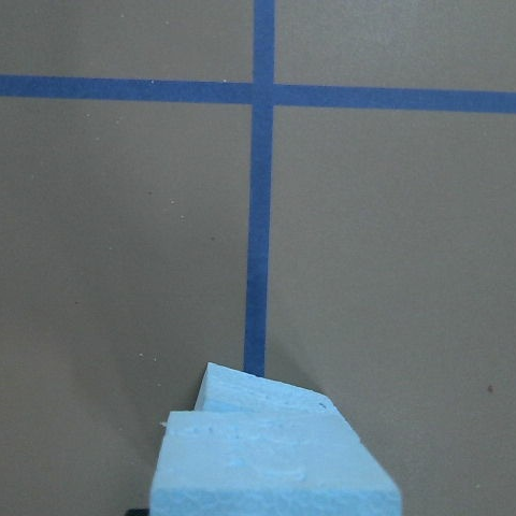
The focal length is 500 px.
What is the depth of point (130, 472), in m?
0.235
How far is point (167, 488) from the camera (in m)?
0.112
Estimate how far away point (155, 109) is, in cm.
23.2
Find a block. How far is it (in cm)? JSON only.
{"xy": [227, 462], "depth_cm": 12.4}
